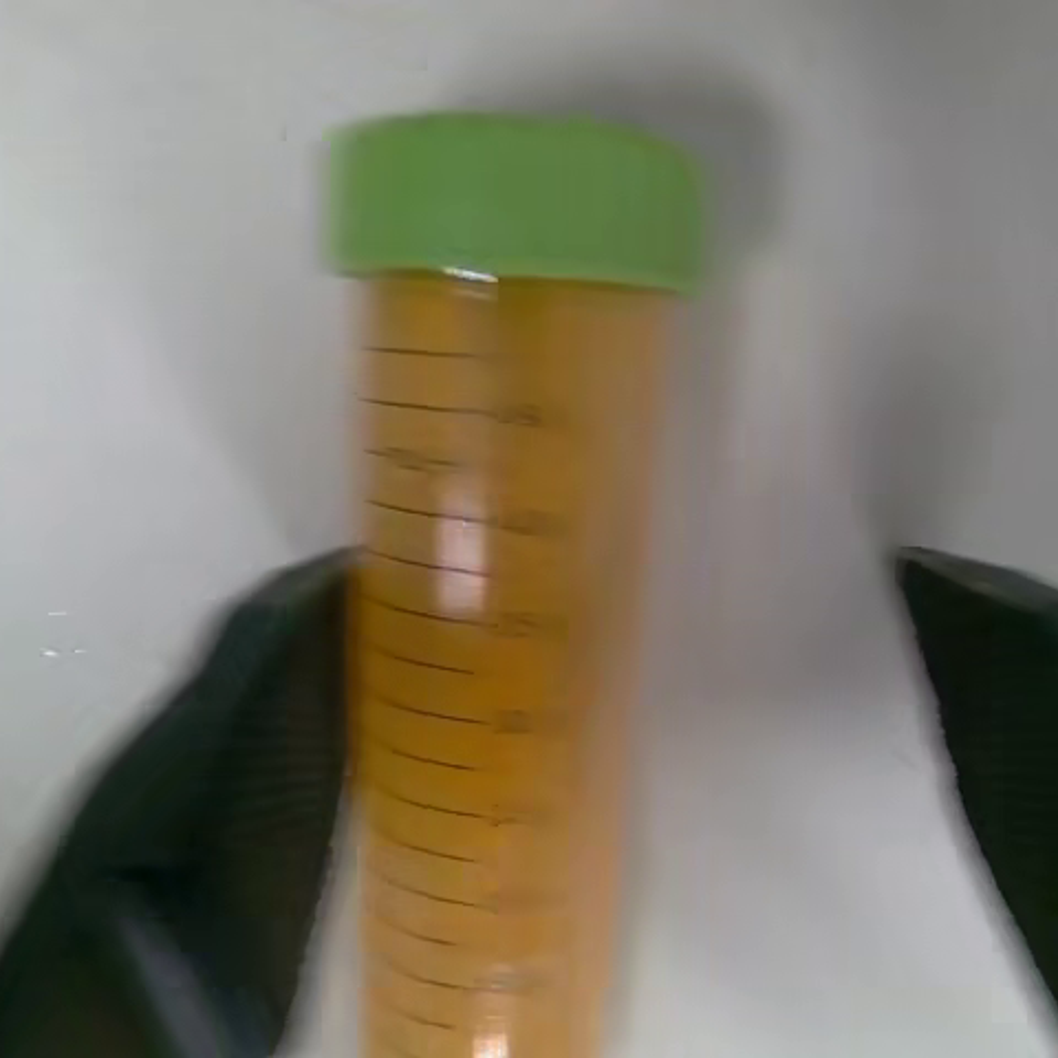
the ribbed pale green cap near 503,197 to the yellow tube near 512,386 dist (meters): 0.015
